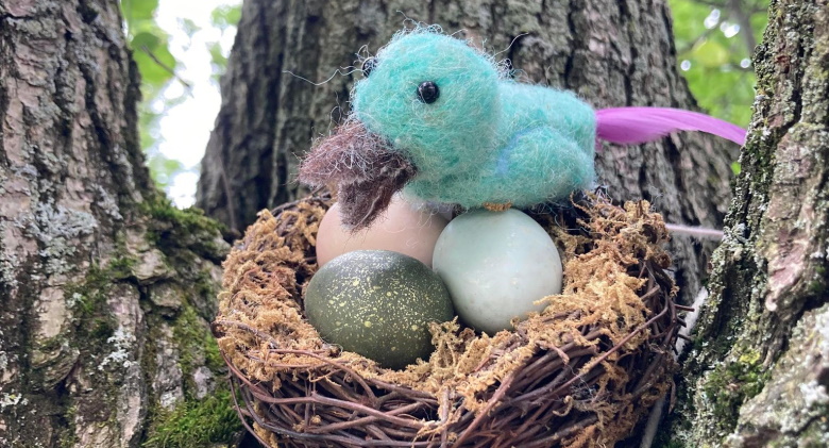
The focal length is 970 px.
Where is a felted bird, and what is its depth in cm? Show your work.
Pixel: (469, 132)
Opposite edges: (313, 148), (740, 129)
Apparent size = √((740 − 313)² + (148 − 129)²) = 427 px
True size ≈ 13.9 cm
Distance from the camera = focal length × true size / apparent size = 970 × 13.9 / 427 = 31.6 cm
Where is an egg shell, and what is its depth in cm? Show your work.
Pixel: (377, 305)
Opposite edges: (305, 291), (451, 319)
Apparent size = √((451 − 305)² + (319 − 291)²) = 149 px
True size ≈ 4.9 cm
Distance from the camera = focal length × true size / apparent size = 970 × 4.9 / 149 = 31.9 cm
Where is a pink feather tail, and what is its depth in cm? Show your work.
Pixel: (659, 125)
Opposite edges: (596, 122), (745, 131)
Apparent size = √((745 − 596)² + (131 − 122)²) = 149 px
True size ≈ 5.6 cm
Distance from the camera = focal length × true size / apparent size = 970 × 5.6 / 149 = 36.5 cm
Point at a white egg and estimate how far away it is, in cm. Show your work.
Pixel: (496, 267)
Opposite edges: (435, 246), (560, 289)
Apparent size = √((560 − 435)² + (289 − 246)²) = 132 px
True size ≈ 4.5 cm
Distance from the camera = focal length × true size / apparent size = 970 × 4.5 / 132 = 33.1 cm
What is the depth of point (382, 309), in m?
0.320
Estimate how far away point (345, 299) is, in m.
0.323
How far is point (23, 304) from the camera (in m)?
0.347
